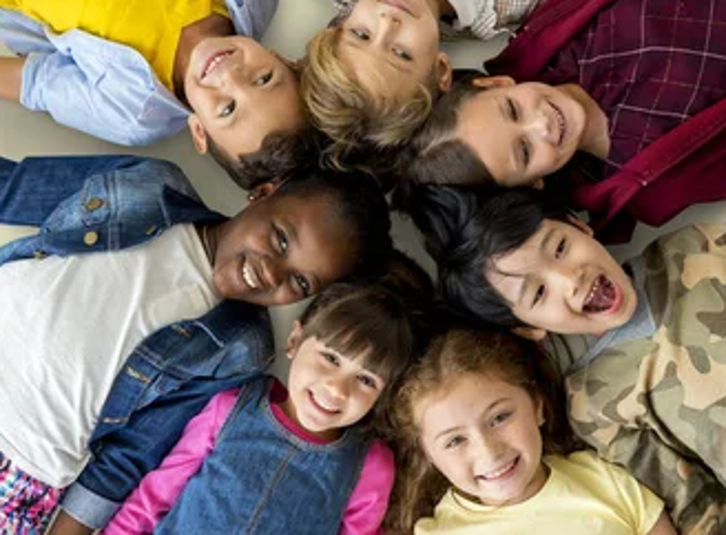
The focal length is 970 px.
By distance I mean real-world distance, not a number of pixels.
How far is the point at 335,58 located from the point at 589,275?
41 cm

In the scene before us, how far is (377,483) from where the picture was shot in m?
1.24

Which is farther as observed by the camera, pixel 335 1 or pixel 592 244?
pixel 335 1

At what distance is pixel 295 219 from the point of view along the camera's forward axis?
1179mm

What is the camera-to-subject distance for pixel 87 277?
1209 mm

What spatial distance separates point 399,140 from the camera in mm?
1197

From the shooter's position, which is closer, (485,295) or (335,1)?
(485,295)

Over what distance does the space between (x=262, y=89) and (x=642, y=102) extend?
0.48m

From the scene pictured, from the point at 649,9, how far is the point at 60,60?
77cm

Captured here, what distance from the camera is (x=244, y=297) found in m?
1.22

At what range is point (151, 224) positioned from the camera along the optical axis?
122cm

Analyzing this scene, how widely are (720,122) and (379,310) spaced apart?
48 cm

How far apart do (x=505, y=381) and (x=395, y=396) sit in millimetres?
139

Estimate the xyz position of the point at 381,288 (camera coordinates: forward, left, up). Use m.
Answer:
(1.20, -0.02, -0.03)

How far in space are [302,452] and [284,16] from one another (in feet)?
2.04

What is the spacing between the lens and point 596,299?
1.10 metres

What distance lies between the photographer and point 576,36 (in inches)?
49.1

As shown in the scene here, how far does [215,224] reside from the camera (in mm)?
1277

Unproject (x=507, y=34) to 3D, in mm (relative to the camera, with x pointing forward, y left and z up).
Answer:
(1357, -206, 331)

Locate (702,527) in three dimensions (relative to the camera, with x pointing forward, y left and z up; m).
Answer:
(1.16, -0.41, -0.32)
